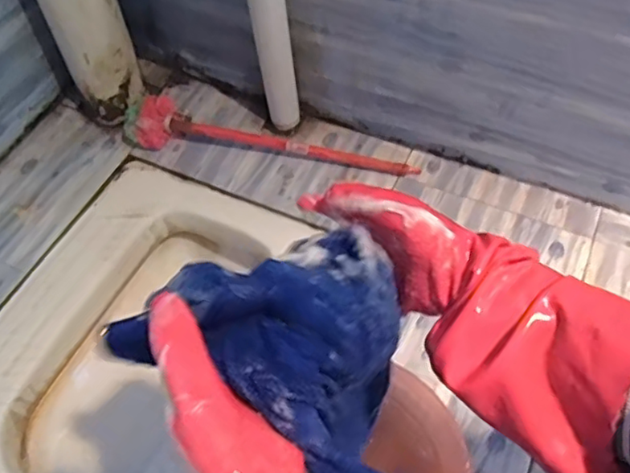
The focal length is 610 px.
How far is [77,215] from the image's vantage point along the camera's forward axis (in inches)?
38.20

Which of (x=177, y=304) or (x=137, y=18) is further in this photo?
(x=137, y=18)

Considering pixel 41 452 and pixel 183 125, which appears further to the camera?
pixel 183 125

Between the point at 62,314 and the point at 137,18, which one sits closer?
the point at 62,314

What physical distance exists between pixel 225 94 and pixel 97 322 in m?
0.46

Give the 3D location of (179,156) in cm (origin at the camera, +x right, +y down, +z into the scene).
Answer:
(-22.4, -13.2, 101.0)

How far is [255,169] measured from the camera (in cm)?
100.7

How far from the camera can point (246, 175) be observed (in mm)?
1004

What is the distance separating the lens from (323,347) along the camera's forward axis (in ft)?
1.31

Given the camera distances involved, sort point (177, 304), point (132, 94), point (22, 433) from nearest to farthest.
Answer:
point (177, 304) → point (22, 433) → point (132, 94)

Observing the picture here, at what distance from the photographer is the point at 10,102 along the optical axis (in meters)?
1.01

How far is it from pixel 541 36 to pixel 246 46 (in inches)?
18.38

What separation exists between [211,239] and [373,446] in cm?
43.3

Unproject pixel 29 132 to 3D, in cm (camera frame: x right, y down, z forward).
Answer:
(-49.9, -18.2, 106.5)

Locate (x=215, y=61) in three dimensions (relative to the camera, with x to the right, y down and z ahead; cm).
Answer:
(-17.2, -30.2, 105.6)

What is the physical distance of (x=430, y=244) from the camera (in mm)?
462

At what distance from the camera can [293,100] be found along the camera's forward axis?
3.316ft

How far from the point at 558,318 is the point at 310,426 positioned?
0.579 ft

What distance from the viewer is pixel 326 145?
100.9cm

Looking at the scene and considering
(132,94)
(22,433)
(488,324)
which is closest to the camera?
(488,324)

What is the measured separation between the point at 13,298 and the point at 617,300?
2.646 ft

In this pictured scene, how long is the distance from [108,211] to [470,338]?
711 mm

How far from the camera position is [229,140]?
3.291ft
